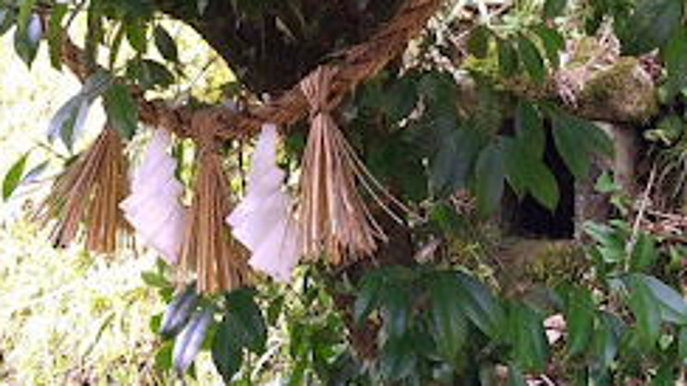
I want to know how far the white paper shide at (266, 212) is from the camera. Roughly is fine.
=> 11 ft
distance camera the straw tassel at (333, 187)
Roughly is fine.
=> 11 ft
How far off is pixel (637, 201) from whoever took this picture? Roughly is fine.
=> 15 ft
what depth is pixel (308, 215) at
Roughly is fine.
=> 11 ft
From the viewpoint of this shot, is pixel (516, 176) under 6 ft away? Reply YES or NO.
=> NO
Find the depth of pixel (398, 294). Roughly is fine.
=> 12 ft
